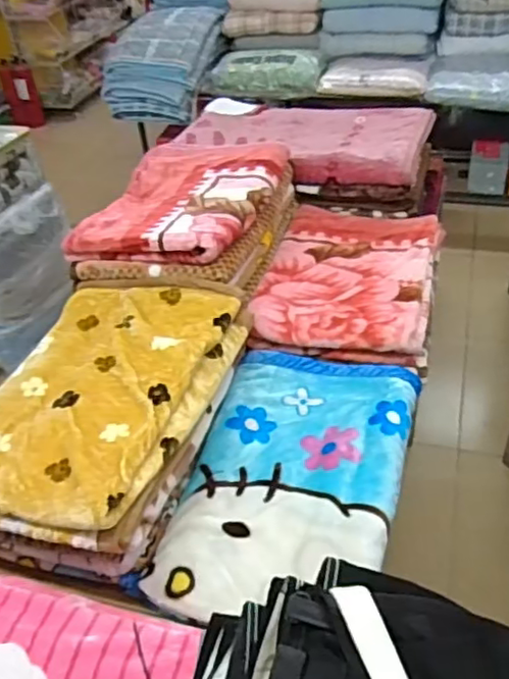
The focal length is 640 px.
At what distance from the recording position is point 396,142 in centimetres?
205.5

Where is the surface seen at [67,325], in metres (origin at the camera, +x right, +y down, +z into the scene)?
(-0.446, -0.032, 1.532)

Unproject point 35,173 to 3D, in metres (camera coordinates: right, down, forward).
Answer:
(-0.789, -0.596, 2.334)

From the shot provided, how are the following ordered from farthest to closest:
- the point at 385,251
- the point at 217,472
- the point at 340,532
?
the point at 385,251 → the point at 217,472 → the point at 340,532

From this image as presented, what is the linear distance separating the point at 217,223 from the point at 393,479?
74.0 cm

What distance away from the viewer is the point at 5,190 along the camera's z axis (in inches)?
88.49

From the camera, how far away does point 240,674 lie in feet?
2.312

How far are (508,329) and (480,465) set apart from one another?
58.3 centimetres

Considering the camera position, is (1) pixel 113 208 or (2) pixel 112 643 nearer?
(2) pixel 112 643

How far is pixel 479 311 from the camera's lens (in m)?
2.355

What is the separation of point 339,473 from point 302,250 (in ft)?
2.565

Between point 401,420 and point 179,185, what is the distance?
0.962 m

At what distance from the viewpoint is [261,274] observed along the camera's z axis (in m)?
1.755

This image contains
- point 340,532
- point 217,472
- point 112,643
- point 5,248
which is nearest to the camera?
point 112,643

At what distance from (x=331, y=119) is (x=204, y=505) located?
5.127 feet

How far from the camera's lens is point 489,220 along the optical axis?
108.91 inches

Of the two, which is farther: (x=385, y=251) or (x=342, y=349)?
(x=385, y=251)

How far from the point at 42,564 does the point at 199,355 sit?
1.714 feet

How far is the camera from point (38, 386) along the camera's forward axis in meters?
1.374

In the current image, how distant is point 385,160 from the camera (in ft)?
6.363

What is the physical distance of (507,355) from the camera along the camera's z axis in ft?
7.068

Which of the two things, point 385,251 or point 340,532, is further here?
point 385,251

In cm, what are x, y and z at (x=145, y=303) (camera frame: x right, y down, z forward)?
(-25.9, -8.6, 152.3)
